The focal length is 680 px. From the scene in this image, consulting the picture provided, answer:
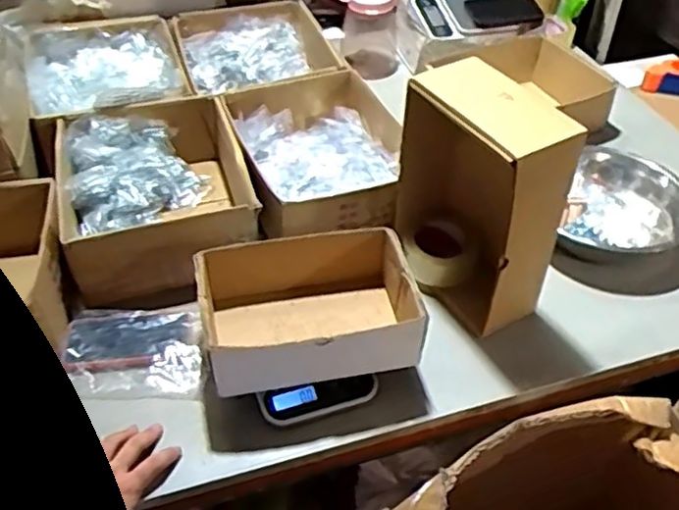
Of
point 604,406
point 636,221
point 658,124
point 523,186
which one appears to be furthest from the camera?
point 658,124

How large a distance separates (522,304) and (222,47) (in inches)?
35.56

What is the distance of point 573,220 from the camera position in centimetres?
104.3

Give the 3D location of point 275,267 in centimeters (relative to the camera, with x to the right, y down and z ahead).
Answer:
(-8.7, 1.7, 91.2)

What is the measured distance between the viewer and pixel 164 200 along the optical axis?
1138mm

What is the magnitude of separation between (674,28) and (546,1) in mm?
516

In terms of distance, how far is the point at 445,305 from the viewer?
0.965 meters

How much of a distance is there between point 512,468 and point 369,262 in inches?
12.56

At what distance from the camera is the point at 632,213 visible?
1.114m

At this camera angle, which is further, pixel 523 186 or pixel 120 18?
pixel 120 18

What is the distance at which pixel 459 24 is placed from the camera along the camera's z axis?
4.829 ft

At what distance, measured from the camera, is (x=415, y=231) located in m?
1.016

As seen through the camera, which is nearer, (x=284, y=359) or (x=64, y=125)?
(x=284, y=359)

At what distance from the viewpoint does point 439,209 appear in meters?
0.998

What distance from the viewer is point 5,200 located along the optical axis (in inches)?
40.31

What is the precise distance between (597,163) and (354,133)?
1.379 ft

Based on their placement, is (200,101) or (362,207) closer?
(362,207)

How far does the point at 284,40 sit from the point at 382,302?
2.545 ft

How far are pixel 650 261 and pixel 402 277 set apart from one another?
0.436 meters

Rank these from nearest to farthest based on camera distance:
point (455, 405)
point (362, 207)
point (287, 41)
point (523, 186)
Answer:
point (523, 186)
point (455, 405)
point (362, 207)
point (287, 41)

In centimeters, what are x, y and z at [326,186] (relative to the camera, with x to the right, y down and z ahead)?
(-2.2, -11.5, 113.5)

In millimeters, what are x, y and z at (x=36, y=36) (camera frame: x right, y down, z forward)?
(-651, -469, 1452)

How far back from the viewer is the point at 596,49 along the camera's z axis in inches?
72.66
